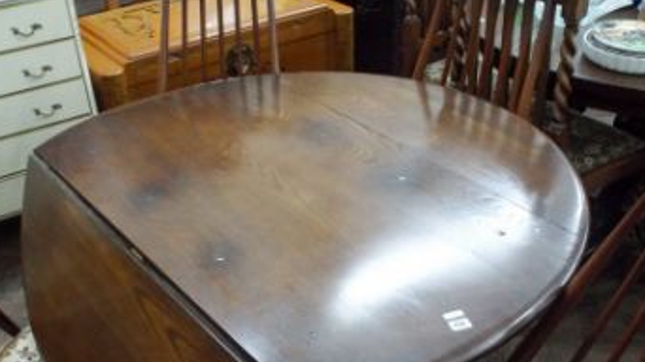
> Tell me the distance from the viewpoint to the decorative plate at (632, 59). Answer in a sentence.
It's about 2.42 m away.
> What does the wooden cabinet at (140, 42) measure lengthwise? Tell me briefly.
Probably 0.83 m.
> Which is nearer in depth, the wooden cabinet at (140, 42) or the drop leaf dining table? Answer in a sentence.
The closer one is the drop leaf dining table.
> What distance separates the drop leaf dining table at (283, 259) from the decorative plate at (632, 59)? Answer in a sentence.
They're about 1.07 m apart.
